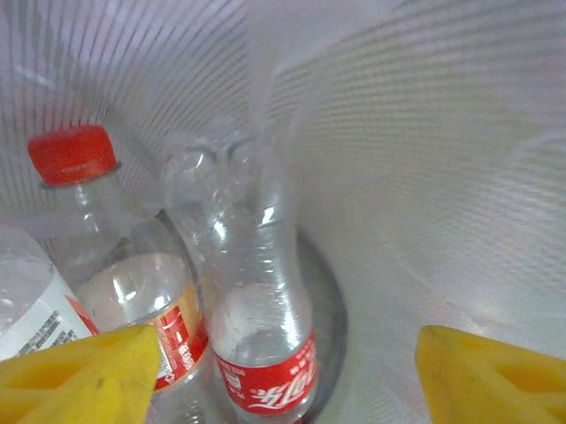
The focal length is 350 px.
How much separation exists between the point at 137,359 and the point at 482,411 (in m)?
0.072

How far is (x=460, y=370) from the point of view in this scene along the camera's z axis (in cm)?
6.7

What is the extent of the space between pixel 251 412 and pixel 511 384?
17.4 centimetres

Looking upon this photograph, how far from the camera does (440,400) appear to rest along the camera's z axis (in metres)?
0.075

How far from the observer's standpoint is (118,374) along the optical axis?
7.1 cm

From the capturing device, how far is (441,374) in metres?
0.073

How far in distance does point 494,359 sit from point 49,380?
0.282ft

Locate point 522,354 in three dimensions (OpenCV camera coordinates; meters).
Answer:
(0.047, 0.028, 0.067)

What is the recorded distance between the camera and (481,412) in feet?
0.207

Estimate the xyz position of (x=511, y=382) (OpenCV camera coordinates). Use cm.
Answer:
(4.3, 3.2, 6.5)

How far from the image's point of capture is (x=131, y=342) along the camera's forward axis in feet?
0.251

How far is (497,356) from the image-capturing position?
6.7 centimetres

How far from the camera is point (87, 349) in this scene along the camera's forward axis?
2.86 inches

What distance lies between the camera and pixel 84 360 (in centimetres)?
6.9

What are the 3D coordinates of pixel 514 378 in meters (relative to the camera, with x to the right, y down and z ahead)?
(0.044, 0.032, 0.065)

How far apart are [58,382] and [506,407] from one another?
0.082 meters
